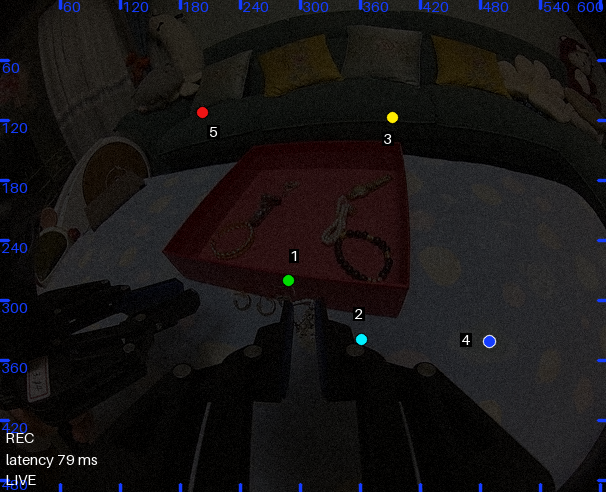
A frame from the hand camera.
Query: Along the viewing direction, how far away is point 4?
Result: 5.4 inches.
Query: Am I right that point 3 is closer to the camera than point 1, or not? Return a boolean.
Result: False
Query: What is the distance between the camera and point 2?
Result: 6.7 inches.
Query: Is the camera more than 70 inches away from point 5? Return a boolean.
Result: False
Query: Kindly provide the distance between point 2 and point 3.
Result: 31.7 inches.
